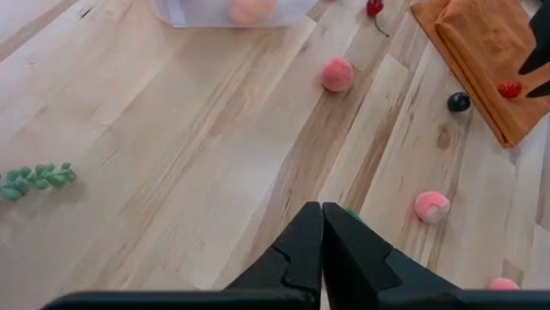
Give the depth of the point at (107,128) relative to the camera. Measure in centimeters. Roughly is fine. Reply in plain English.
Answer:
From where the picture was taken, the point at (107,128) is about 28 cm away.
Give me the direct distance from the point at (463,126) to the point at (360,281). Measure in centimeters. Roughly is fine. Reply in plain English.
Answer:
The 3D distance between the point at (463,126) and the point at (360,281) comes to 42 cm.
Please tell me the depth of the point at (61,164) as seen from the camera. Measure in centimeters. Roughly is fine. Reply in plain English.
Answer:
The depth of the point at (61,164) is 26 cm.
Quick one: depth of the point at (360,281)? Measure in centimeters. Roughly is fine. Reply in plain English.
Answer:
The range from the camera to the point at (360,281) is 6 cm.
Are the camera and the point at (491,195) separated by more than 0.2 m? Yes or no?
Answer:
yes
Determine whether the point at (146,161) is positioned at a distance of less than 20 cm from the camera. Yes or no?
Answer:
no
